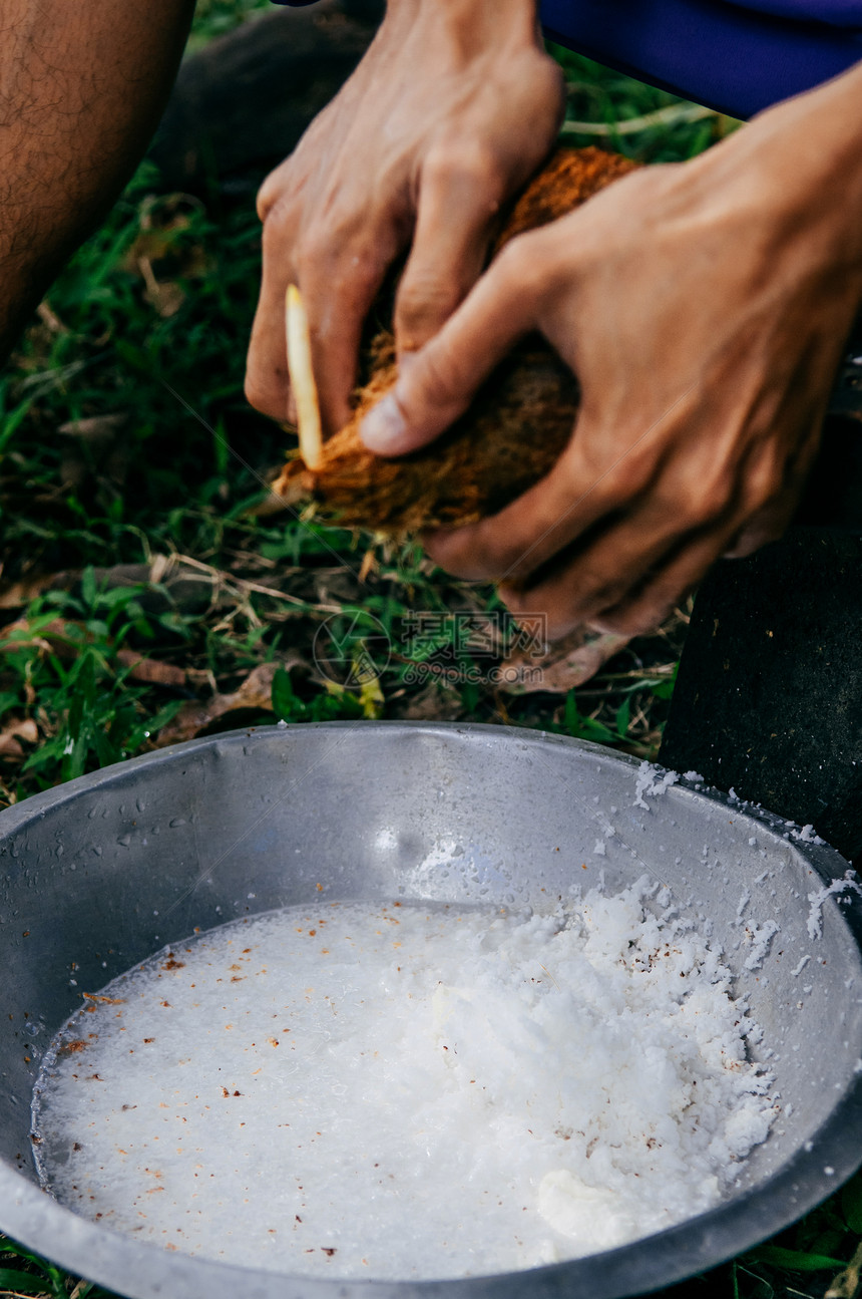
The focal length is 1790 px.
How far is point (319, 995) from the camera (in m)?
0.66
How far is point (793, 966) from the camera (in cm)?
61.9
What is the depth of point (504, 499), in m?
0.57
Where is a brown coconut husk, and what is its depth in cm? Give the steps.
Location: (492, 418)
Edge pixels: (375, 531), (632, 164)
Apparent size = sqrt((632 - 375)^2 + (531 - 164)^2) = 448 px
True size ≈ 14.0 cm
Distance from the camera = focal length * true size / apparent size = 1790 * 14.0 / 448 = 55.9 cm
